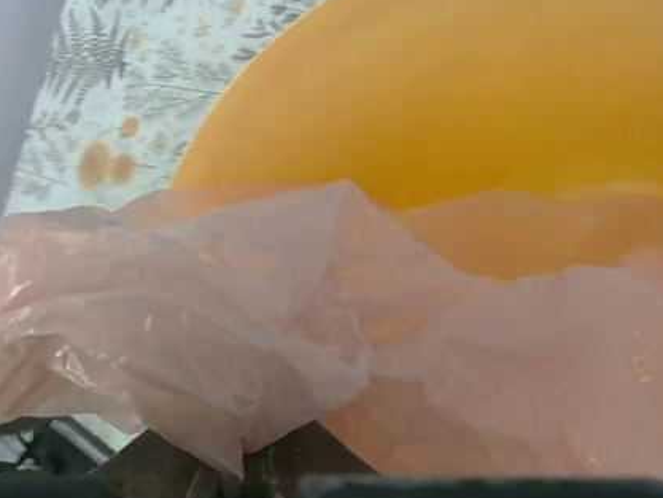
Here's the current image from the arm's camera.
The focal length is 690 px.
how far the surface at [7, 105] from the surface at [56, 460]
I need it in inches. about 14.8 in
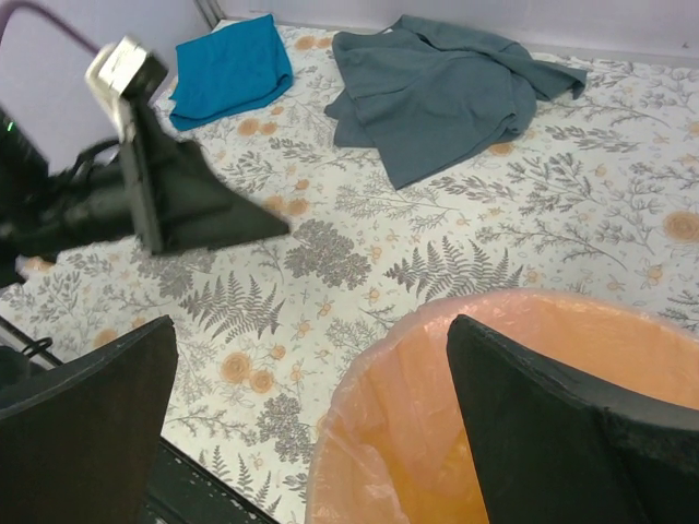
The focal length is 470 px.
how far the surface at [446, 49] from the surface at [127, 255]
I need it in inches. about 22.6 in
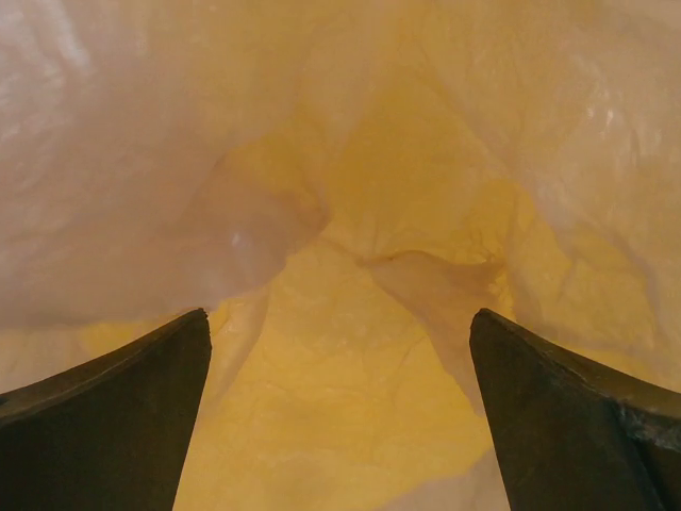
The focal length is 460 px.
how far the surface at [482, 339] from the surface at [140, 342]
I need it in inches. about 3.7 in
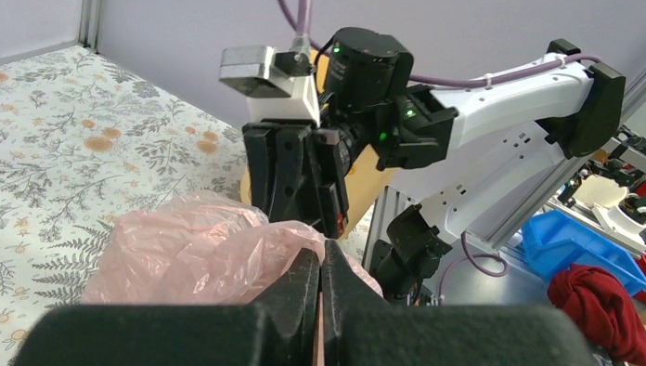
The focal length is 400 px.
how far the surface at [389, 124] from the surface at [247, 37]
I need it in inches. about 21.7 in
